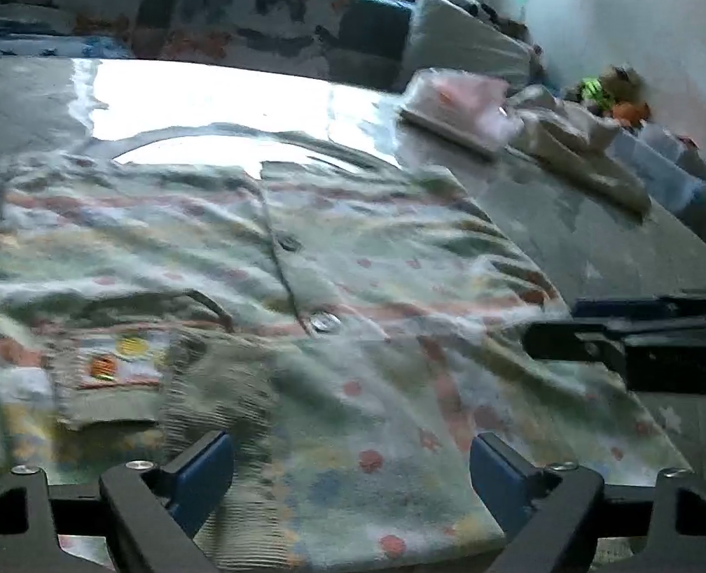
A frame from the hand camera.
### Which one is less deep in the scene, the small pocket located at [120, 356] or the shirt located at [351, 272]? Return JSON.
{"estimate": "small pocket"}

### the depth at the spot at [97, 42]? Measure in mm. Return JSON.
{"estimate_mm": 1379}

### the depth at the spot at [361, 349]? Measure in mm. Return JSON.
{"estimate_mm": 215}

